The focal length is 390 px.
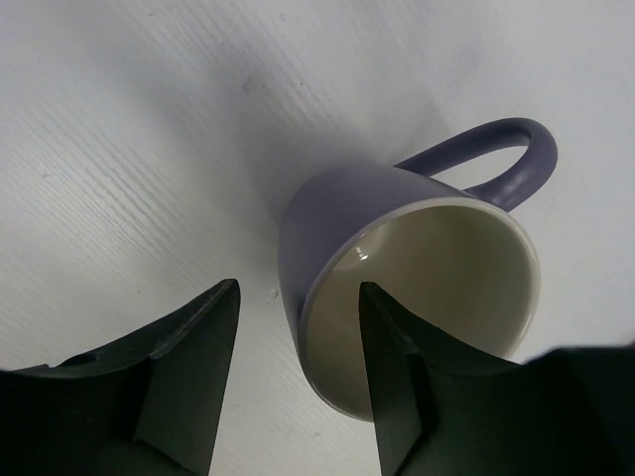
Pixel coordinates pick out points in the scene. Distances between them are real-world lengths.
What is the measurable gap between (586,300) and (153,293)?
0.29 meters

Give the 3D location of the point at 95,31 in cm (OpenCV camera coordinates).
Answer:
(-9.2, -9.0, 16.2)

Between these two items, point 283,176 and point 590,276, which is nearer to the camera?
point 283,176

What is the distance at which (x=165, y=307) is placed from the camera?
21.1 cm

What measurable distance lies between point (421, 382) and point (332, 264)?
0.05m

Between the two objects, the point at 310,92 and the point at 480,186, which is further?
the point at 310,92

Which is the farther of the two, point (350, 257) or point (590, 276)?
point (590, 276)

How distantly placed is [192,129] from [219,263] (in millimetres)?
70

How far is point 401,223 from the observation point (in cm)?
19.9

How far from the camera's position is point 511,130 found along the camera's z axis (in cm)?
14.5

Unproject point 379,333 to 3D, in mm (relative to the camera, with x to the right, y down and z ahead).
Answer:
(18, 24, 103)

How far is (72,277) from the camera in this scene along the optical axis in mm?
196

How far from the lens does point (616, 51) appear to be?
8.37 inches

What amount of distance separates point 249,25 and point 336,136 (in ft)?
0.21

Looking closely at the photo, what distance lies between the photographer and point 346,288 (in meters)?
0.20

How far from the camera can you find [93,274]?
0.647ft

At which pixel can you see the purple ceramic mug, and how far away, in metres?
(397, 269), 0.198 metres

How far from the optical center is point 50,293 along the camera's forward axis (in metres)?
0.20
